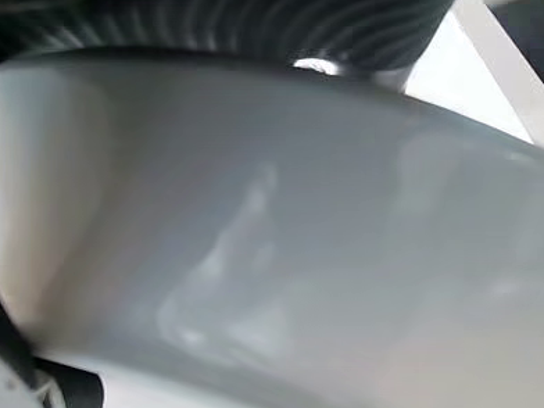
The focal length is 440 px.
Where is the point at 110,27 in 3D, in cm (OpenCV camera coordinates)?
(-2.5, -2.7, 7.1)

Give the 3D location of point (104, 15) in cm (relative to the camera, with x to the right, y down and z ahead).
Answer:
(-2.5, -2.8, 6.9)

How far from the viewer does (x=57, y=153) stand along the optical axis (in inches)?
3.03

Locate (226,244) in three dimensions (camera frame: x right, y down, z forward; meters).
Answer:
(-0.008, 0.007, 0.073)

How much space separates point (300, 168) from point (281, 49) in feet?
0.06

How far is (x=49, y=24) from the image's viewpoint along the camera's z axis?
70 mm

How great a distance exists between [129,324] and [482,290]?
0.06m

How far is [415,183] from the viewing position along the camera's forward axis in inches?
2.80

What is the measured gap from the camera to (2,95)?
7.8cm

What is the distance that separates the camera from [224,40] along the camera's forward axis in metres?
0.07

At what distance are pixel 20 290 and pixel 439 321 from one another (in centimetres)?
7.8

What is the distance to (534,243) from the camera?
71 millimetres

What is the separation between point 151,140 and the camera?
71mm

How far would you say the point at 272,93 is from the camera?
0.220ft

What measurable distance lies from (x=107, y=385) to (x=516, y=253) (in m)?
0.08

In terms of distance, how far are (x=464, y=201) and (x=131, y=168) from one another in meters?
0.05

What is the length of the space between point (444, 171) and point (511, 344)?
0.03 meters

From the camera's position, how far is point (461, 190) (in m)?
0.07
